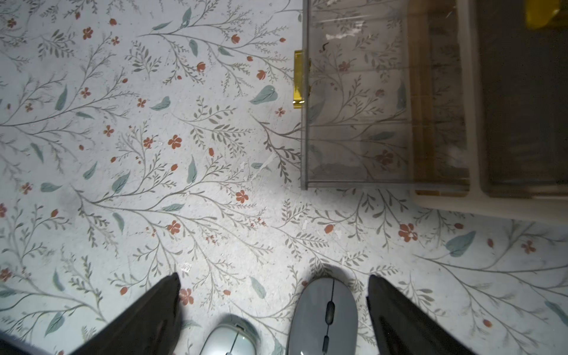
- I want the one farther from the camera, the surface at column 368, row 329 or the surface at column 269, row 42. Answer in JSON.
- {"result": "surface at column 269, row 42"}
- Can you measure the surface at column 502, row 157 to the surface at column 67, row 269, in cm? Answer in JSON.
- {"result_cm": 42.4}
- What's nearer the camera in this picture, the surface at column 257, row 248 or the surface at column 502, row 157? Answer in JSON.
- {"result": "surface at column 502, row 157"}
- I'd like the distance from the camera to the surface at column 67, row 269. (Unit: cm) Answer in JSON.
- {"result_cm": 24.4}
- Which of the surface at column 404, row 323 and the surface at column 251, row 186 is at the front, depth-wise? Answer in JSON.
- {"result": "surface at column 404, row 323"}
